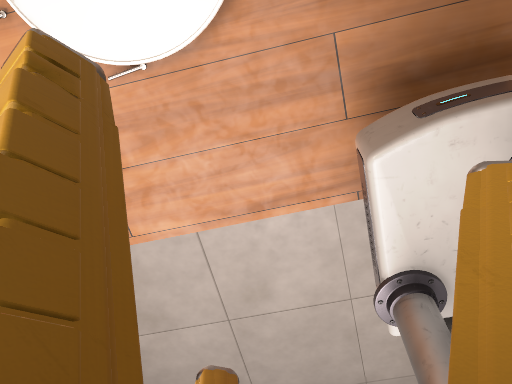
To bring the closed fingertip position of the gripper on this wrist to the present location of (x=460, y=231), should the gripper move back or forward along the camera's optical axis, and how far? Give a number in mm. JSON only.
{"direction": "back", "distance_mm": 35}

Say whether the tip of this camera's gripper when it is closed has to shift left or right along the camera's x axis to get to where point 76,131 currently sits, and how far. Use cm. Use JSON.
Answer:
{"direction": "left", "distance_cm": 3.5}

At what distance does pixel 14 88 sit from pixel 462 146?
464 millimetres

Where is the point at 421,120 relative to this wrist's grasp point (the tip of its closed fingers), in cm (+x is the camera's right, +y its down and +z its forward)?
(17.2, -8.7, 33.3)

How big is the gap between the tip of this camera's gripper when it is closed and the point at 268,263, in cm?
156.1

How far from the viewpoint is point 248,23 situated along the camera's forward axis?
57.1 cm

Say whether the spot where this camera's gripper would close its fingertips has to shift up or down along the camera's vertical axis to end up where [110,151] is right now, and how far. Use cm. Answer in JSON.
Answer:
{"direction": "up", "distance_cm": 2.0}

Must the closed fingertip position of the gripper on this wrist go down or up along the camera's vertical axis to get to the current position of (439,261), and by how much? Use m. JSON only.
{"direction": "down", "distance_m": 0.071}

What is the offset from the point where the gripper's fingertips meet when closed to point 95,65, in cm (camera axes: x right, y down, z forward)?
(-4.1, -4.2, -2.8)

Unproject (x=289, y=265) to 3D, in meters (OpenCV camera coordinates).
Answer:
(0.126, 0.277, 1.678)

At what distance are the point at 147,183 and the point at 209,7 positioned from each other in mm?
276

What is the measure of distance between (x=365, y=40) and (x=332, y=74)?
5.9 cm

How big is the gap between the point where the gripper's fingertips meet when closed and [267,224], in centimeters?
146.1

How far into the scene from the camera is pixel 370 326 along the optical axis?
1.823 m

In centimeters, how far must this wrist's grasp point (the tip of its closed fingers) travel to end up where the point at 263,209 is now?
56.8

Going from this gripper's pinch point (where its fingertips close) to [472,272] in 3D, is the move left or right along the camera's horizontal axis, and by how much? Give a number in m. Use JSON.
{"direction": "right", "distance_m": 0.041}

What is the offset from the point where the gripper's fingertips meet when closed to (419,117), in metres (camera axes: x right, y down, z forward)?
(0.172, -0.091, 0.338)

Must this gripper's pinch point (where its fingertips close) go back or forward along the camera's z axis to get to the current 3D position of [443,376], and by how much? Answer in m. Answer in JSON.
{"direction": "forward", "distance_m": 0.294}

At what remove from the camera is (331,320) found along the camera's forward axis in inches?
71.22

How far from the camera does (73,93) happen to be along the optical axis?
90 millimetres
